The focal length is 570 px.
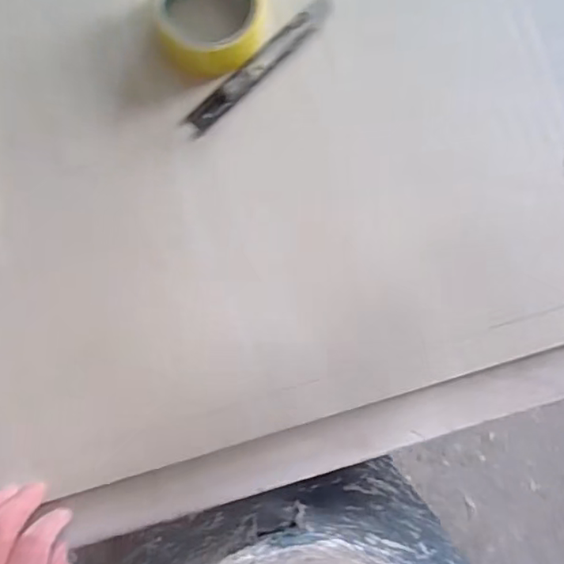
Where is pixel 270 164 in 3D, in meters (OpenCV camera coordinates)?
(-0.011, -0.097, 0.473)

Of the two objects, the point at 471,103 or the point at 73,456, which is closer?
the point at 73,456

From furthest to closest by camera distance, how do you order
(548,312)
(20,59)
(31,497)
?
(548,312)
(20,59)
(31,497)

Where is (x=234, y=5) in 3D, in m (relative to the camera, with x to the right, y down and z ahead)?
(-0.041, -0.236, 0.486)

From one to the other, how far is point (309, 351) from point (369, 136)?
0.623 ft

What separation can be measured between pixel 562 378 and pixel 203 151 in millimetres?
359

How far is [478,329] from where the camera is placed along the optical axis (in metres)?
0.493

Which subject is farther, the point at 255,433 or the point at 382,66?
the point at 382,66

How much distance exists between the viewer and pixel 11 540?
1.213 ft

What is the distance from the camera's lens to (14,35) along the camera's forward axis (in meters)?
0.452

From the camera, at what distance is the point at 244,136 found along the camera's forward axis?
47.4 centimetres

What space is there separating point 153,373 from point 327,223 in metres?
0.189

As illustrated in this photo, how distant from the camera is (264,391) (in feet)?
1.511

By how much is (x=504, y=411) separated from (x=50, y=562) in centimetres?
37.7

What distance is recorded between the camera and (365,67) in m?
0.502

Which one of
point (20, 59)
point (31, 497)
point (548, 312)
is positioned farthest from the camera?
point (548, 312)

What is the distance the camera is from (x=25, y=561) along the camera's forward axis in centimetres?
36.4

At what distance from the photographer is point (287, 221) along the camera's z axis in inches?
18.36

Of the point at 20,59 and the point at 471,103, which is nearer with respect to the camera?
the point at 20,59

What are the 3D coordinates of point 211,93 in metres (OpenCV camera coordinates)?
(-0.059, -0.157, 0.472)

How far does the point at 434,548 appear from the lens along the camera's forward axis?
52.1cm

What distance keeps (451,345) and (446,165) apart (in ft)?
0.507

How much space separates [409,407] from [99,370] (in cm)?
25.7
